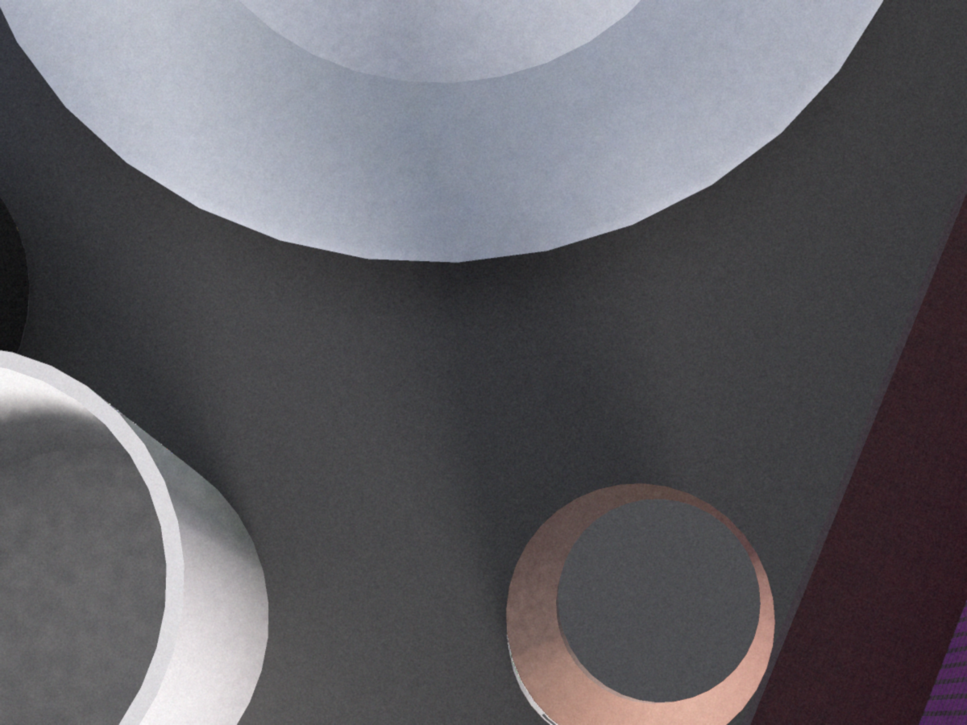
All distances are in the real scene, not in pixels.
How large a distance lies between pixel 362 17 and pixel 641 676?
0.686 feet

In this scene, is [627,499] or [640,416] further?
[640,416]

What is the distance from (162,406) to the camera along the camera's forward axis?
1.220 feet

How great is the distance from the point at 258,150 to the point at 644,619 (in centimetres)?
17.8

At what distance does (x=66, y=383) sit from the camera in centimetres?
27.8

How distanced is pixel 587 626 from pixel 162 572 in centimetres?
15.2

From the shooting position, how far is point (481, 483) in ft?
1.202

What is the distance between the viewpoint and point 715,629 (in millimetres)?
235

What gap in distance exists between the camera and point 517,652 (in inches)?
10.62

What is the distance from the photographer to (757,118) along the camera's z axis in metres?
0.365

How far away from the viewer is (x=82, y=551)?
14.20 inches

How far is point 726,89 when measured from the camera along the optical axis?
37.1 centimetres

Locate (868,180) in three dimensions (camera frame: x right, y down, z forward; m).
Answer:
(0.092, -0.044, 0.380)

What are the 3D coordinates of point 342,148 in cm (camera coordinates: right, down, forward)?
(-3.3, -5.0, 37.3)

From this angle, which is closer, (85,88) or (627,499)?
(627,499)

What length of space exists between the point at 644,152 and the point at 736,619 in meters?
0.158

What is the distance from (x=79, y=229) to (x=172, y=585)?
14.0 cm

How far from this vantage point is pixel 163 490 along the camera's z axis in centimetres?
27.3

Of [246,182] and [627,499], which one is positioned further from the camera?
[246,182]

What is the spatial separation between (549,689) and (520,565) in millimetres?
22

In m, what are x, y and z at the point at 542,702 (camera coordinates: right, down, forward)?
(0.010, 0.058, 0.269)
